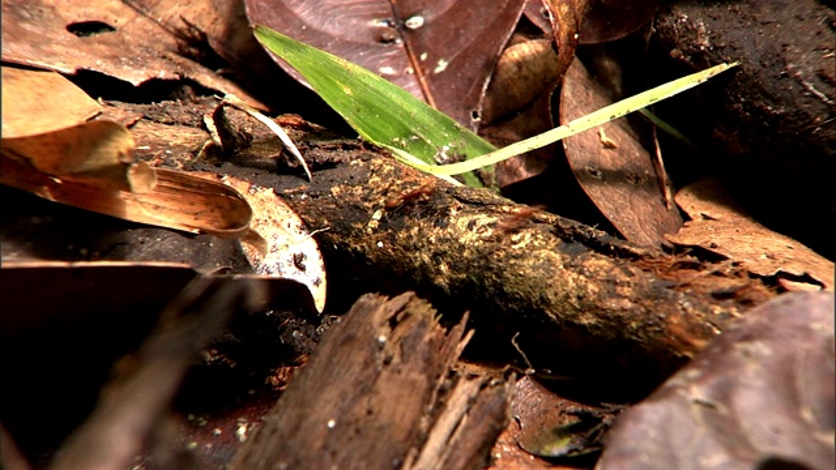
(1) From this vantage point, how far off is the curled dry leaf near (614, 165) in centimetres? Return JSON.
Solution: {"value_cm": 28.5}
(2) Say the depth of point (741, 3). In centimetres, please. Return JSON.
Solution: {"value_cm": 27.6}
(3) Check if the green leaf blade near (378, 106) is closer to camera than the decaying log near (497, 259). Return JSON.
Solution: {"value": false}
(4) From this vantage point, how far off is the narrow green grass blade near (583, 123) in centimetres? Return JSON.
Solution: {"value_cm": 26.5}
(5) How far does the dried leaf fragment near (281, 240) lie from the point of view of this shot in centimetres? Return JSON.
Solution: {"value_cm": 23.8}
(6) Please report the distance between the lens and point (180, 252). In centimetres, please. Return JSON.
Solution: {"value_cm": 22.4}
